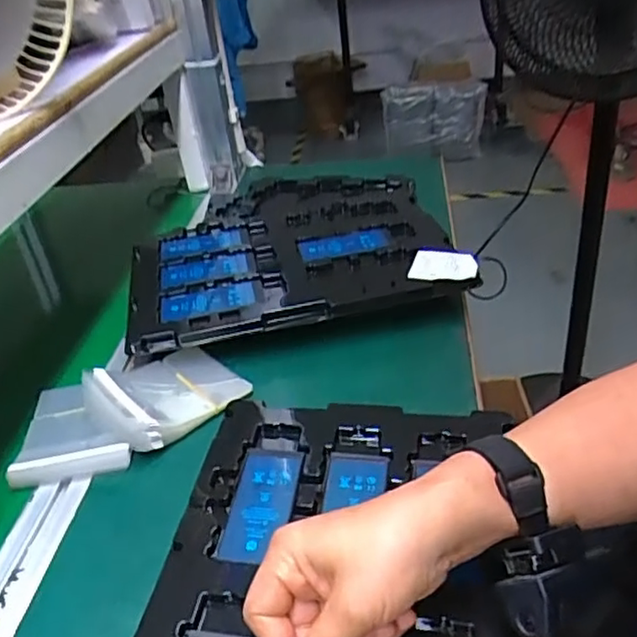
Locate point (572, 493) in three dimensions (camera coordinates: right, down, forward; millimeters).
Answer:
(141, 97, 352)

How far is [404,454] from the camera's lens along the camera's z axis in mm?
463

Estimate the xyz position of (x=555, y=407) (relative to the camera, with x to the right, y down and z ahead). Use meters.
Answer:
(0.146, 0.055, 0.394)

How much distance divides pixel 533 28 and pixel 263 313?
0.669 meters

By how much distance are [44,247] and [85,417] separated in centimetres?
53.9

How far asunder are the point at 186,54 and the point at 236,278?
38.4cm

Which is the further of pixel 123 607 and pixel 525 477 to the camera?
pixel 123 607

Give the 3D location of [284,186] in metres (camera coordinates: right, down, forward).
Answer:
(-0.046, -0.177, 0.857)

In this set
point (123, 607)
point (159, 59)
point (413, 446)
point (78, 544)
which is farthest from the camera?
point (159, 59)

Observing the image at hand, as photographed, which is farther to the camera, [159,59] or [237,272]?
[159,59]

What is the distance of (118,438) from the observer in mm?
484

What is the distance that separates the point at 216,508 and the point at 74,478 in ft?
0.408

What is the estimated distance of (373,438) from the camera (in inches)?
18.92

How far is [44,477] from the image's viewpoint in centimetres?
47.5

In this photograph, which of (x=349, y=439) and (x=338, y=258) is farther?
(x=338, y=258)

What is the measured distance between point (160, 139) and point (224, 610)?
70.4 cm

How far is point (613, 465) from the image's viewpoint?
14.14 inches

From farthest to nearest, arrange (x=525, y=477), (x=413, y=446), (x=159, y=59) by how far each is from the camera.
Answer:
(x=159, y=59) > (x=413, y=446) > (x=525, y=477)

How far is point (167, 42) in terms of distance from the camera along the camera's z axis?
0.796 meters

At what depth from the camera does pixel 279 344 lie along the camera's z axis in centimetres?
58.0

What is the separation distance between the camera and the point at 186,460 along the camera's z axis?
0.485 meters

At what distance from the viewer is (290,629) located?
321 mm

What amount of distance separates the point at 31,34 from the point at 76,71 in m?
0.130
